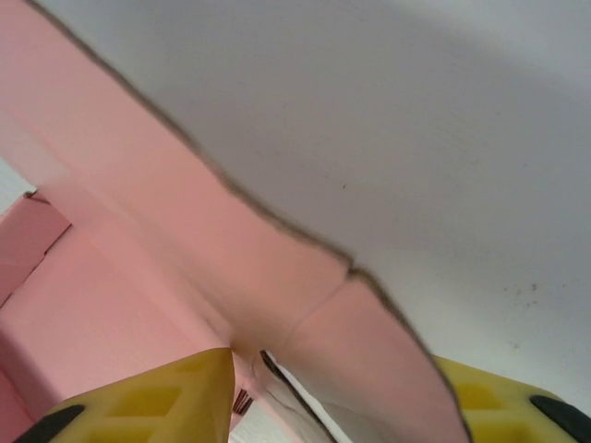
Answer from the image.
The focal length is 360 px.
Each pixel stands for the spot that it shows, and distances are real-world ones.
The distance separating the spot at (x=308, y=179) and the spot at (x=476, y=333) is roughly 0.117 metres.
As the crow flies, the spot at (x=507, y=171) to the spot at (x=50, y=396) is 0.275 metres.
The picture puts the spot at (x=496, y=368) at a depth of 0.175 metres.
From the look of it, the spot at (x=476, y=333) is 0.178 metres from the camera.
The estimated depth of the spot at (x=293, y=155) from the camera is 0.204 metres.
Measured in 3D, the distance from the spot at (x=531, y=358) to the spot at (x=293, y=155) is 0.159 metres.
